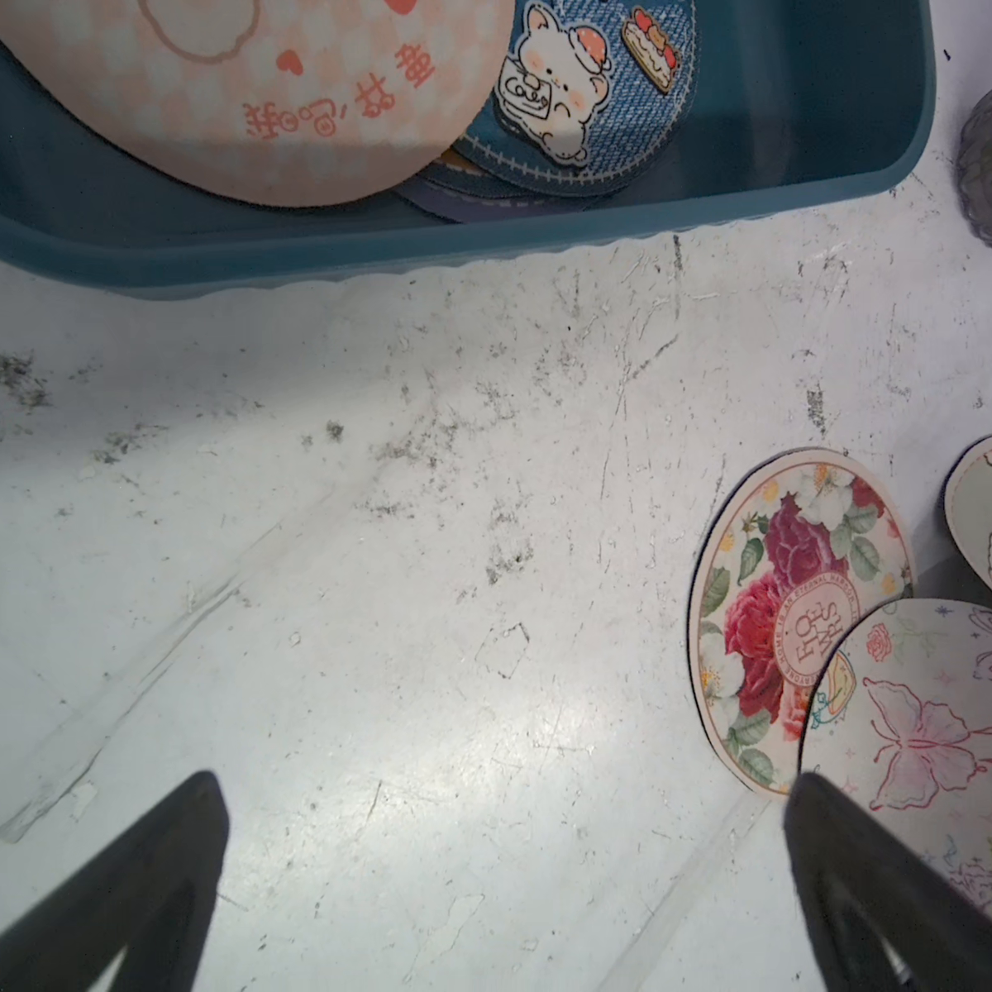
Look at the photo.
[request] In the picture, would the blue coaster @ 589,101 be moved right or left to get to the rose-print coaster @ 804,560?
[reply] Right
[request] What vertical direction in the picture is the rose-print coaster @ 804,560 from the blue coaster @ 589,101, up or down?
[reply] Down
